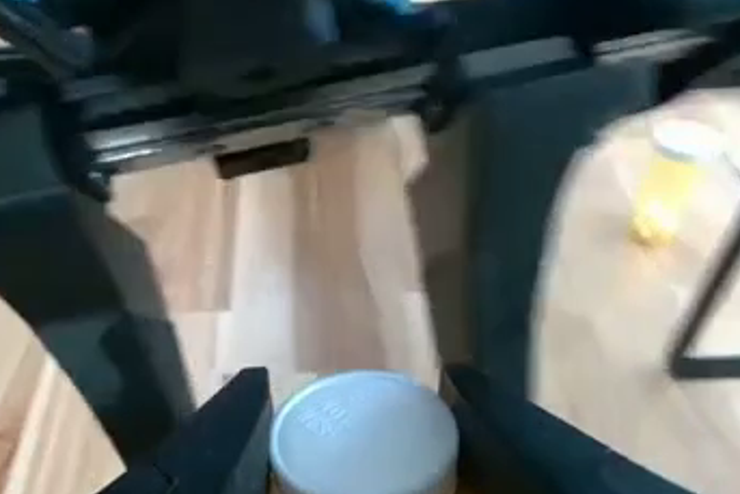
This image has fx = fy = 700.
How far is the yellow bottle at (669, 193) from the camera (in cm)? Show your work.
Real size ~ 6.4 cm
Edge pixels: (658, 245), (687, 121)
Size in the image = sqrt((687 - 658)**2 + (245 - 121)**2) = 127 px
Depth = focal length * real size / size in the image = 700 * 6.4 / 127 = 35.3 cm
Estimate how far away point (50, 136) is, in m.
0.106
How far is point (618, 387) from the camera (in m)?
0.306
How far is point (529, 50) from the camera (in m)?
0.130
